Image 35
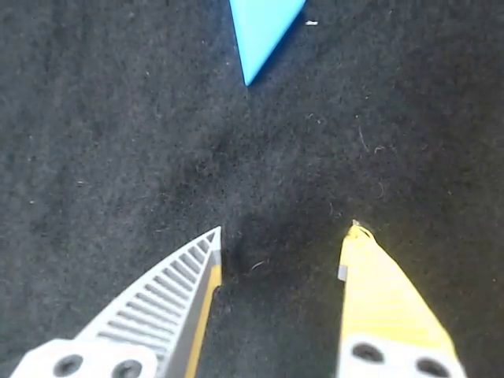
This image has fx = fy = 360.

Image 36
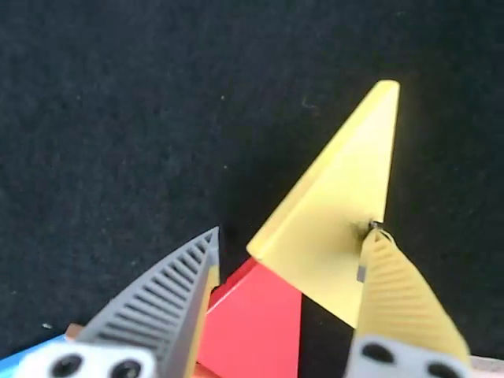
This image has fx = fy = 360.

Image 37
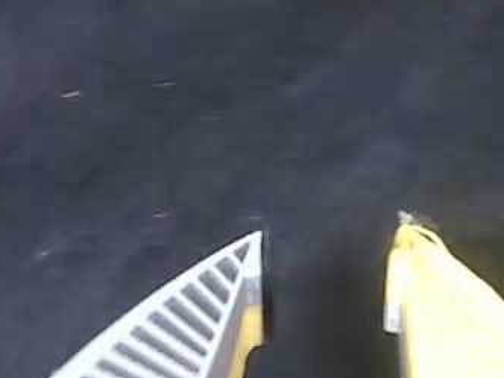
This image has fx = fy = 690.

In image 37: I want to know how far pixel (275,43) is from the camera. 153 mm.
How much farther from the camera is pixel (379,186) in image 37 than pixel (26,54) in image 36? 52 mm.
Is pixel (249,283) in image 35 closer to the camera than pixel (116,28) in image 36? Nope.
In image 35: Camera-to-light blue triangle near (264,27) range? 125 mm.
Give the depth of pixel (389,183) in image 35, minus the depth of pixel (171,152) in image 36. 23 mm.
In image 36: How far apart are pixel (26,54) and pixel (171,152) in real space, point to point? 49 mm.
